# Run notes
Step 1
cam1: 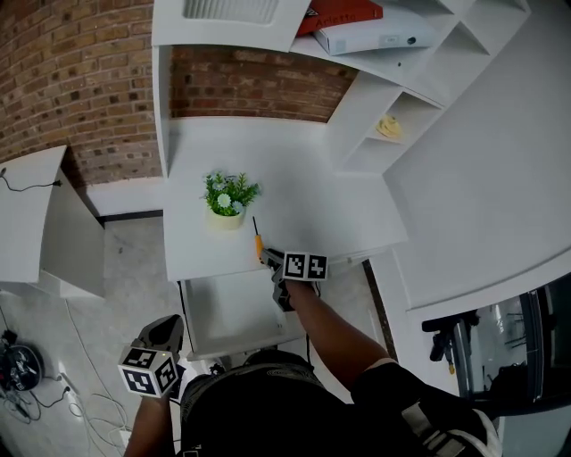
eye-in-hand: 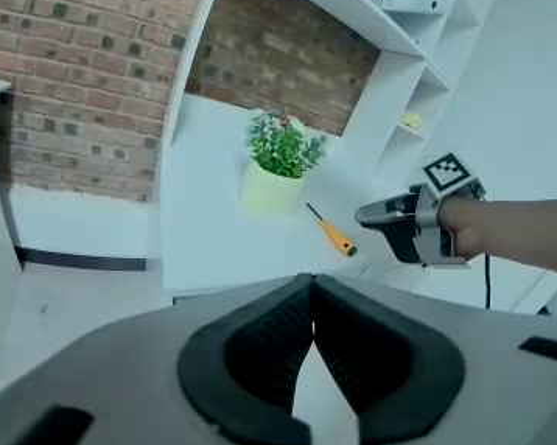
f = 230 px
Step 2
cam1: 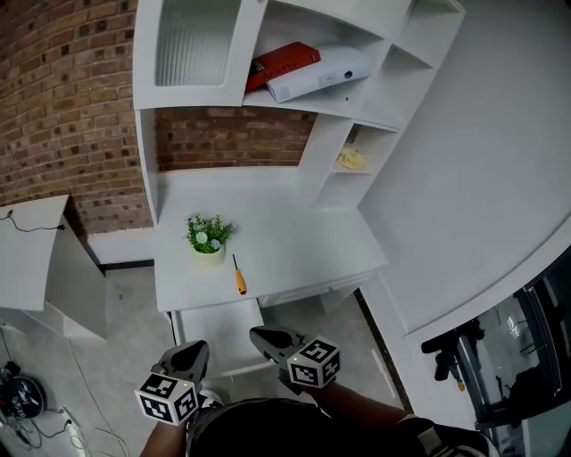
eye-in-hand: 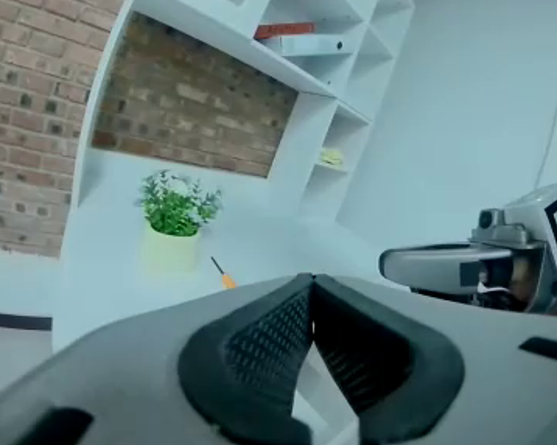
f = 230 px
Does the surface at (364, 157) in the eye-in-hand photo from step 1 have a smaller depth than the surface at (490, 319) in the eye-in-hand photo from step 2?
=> nope
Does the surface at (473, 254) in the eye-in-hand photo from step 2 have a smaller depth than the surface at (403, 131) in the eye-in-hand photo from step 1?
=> yep
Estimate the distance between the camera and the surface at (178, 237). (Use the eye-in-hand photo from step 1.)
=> roughly 13.0 inches
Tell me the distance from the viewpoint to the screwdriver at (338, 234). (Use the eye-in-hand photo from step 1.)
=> roughly 17.7 inches
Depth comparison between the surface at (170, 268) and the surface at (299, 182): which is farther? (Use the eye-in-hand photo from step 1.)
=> the surface at (299, 182)
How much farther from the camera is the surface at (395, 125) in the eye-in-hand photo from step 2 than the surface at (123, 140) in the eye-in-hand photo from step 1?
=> 15.4 inches
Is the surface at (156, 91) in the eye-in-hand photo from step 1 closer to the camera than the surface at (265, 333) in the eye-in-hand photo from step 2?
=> nope
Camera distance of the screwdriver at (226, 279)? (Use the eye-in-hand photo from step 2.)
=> roughly 19.4 inches
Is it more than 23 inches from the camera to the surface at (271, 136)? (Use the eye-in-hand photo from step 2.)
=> yep
